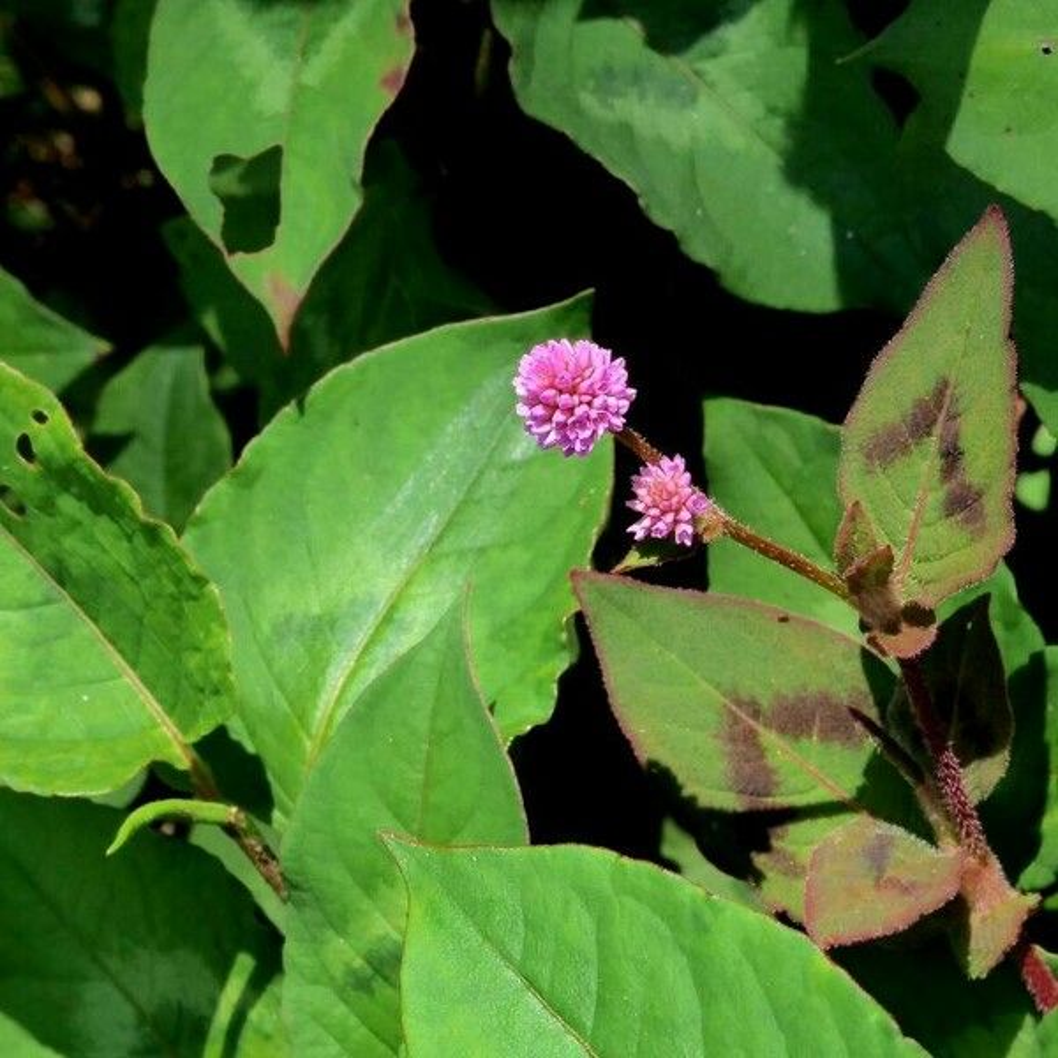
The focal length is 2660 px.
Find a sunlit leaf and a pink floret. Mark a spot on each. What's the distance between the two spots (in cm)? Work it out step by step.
Sunlit leaf: pixel (609, 965), depth ≈ 21.1 cm
Pink floret: pixel (572, 394), depth ≈ 19.8 cm
Gap in the image plane ≈ 4.5 cm
Depth gap = 21.1 - 19.8 = 1.3 cm
Total distance = √(gap in the image plane² + depth gap²) = √(4.5² + 1.3²) = 4.7 cm
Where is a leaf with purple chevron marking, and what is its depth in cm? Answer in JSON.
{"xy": [942, 427], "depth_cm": 20.8}
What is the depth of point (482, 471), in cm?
25.6
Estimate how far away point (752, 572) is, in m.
0.248
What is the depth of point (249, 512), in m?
0.259
